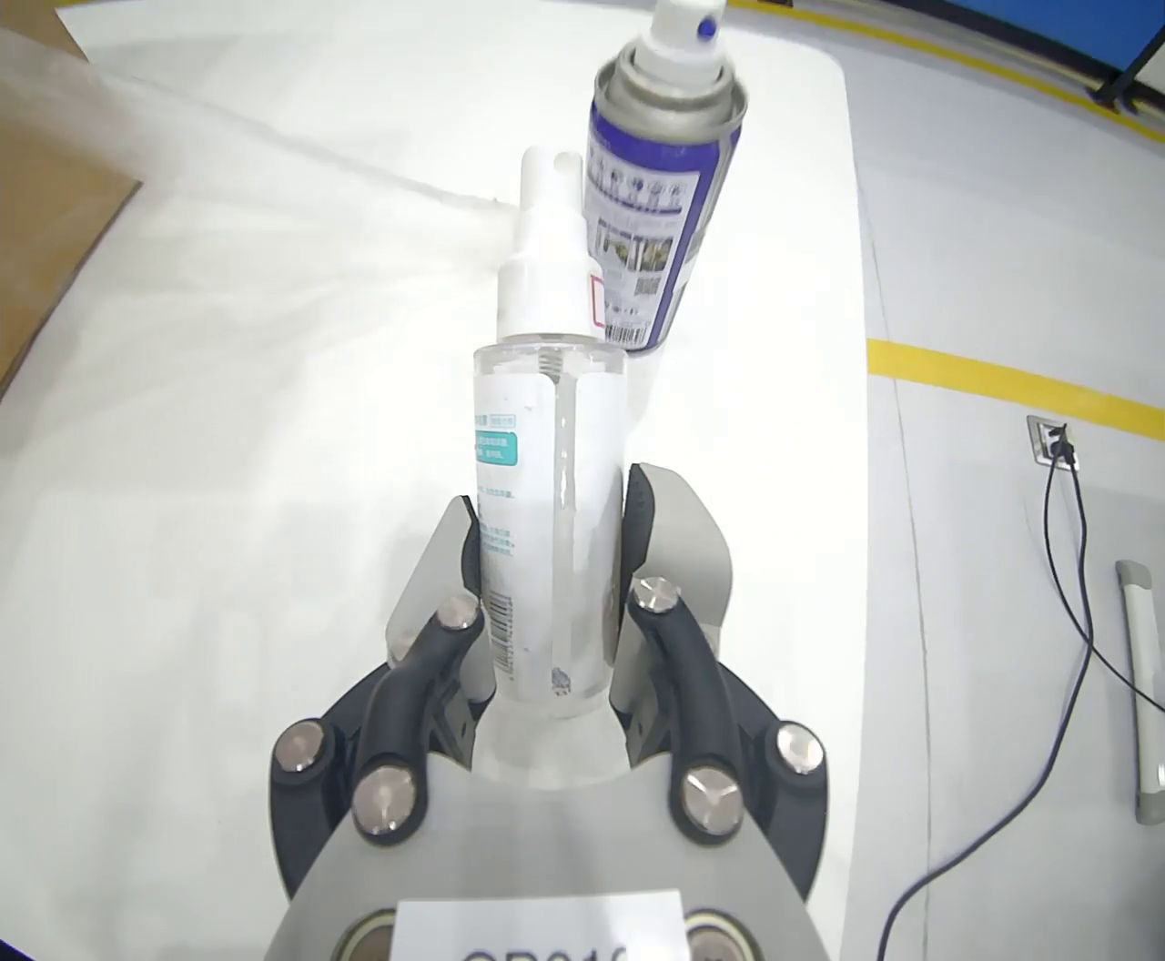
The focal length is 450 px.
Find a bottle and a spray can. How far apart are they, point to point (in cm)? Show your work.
Bottle: pixel (548, 389), depth ~ 9.2 cm
Spray can: pixel (669, 105), depth ~ 10.7 cm
Gap in the image plane ~ 8.3 cm
Depth gap = 10.7 - 9.2 = 1.5 cm
Straight-line distance = sqrt(gap in the image plane**2 + depth gap**2) = sqrt(8.3**2 + 1.5**2) = 8.4 cm
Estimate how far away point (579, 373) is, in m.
0.092
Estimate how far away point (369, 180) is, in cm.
23.1
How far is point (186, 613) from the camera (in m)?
0.156
